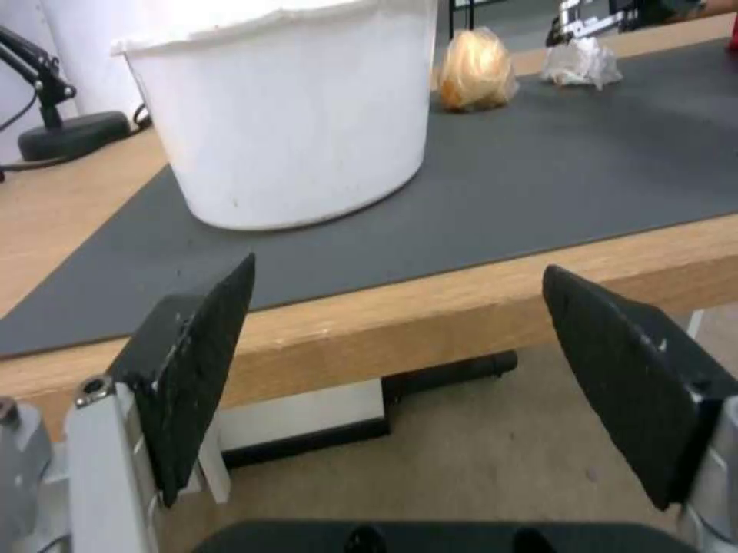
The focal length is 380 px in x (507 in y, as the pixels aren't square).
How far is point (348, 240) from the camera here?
0.214 meters

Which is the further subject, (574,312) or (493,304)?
(493,304)

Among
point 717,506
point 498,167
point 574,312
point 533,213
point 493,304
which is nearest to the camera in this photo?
point 717,506

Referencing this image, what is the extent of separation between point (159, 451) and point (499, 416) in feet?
3.643

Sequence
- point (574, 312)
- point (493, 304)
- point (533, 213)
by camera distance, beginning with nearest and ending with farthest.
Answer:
point (574, 312)
point (493, 304)
point (533, 213)

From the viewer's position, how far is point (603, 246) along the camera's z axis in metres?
0.179

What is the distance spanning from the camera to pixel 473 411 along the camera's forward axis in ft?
3.589

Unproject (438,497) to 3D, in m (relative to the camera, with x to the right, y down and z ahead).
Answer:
(0.171, 0.411, 0.920)

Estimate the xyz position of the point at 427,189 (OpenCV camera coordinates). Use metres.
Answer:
(0.040, -0.045, 0.255)

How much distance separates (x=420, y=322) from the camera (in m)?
0.164

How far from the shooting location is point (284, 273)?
19.6cm

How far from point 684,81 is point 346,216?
0.395 m

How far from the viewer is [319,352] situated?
0.165 m

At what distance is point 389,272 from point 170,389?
121 millimetres

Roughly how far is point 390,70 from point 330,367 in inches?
5.08

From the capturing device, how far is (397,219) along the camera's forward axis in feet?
0.745

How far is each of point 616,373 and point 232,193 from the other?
0.199m

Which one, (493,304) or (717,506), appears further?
(493,304)

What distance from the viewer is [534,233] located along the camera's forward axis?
195 millimetres

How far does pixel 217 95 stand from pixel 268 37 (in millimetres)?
37

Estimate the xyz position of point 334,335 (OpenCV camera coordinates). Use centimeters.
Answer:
(-1.5, 1.9, 16.3)

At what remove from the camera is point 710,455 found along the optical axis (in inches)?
2.69

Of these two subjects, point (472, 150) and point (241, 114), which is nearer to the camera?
point (241, 114)
